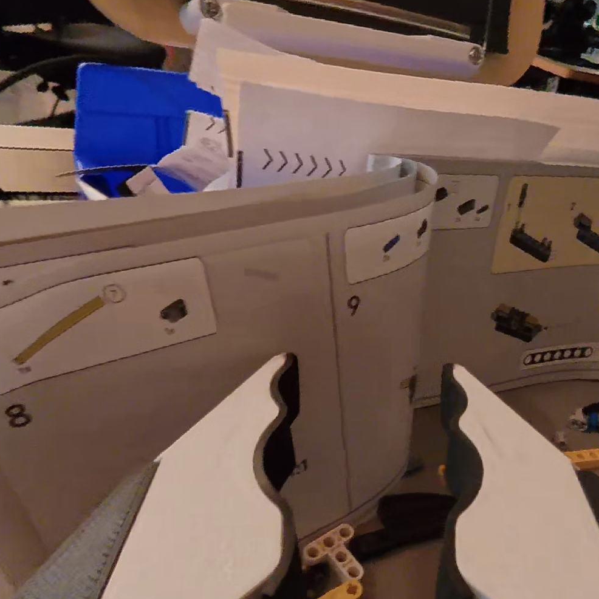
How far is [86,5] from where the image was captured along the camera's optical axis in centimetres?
187.6

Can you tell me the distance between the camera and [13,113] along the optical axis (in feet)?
9.639

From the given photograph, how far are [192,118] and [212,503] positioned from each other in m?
0.206

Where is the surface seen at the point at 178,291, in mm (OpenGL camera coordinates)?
(-31, -1, -146)

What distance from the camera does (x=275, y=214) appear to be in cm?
15.7

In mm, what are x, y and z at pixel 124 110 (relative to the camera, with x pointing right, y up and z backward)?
(-104, 109, -371)

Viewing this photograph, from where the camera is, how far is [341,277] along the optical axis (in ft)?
0.567

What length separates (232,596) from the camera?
6.3 cm

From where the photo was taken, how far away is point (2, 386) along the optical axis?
132 millimetres

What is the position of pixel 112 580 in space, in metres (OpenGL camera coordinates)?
(-0.027, -0.041, -0.069)

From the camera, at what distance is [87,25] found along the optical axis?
243.4 cm

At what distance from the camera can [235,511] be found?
8.0 centimetres

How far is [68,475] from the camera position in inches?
5.51
